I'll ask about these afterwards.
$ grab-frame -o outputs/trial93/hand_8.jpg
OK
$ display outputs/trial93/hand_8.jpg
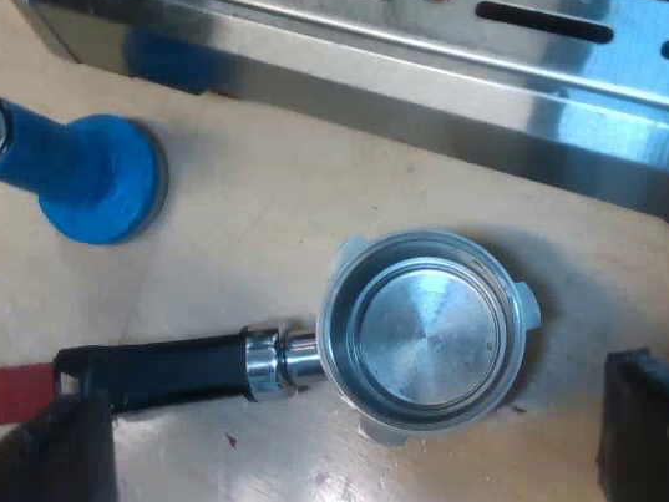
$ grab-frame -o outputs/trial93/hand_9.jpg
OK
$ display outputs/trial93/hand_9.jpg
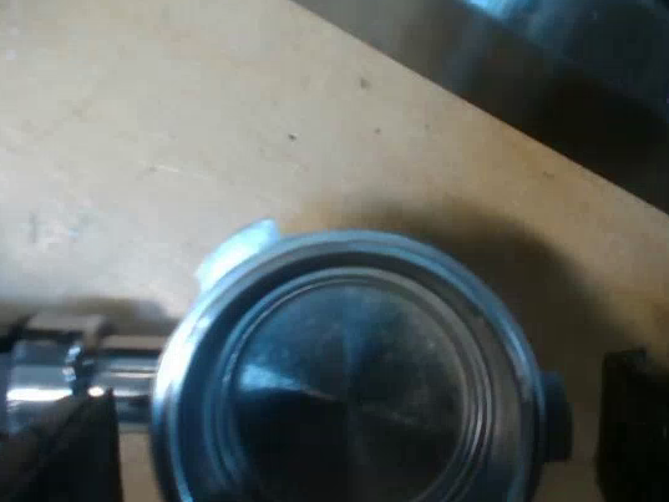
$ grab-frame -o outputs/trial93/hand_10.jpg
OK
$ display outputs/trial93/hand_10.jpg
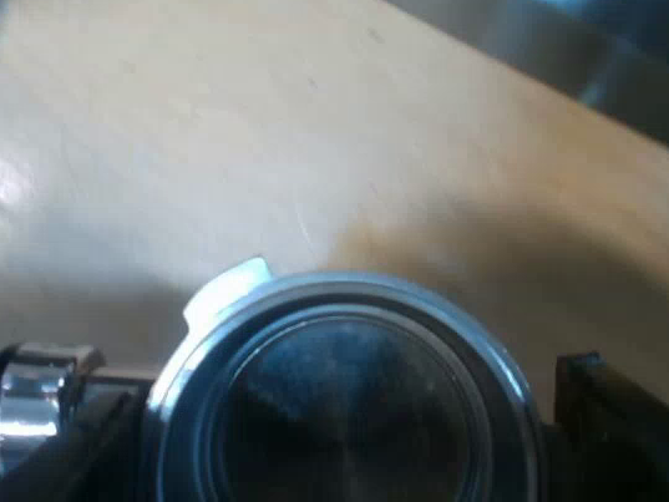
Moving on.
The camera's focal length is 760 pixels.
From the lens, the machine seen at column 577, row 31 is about 0.136 m away.
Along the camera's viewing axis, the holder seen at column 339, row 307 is 0.121 m out.
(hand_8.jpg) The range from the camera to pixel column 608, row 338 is 0.237 m.
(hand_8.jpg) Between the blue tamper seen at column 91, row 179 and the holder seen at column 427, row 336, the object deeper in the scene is the blue tamper.
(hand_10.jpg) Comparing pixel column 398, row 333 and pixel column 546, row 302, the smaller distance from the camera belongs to pixel column 398, row 333.
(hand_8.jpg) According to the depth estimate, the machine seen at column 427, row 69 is 0.212 m from the camera.
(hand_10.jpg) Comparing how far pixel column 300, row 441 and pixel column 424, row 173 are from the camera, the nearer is pixel column 300, row 441.
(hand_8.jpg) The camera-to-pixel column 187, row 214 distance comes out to 0.289 m.
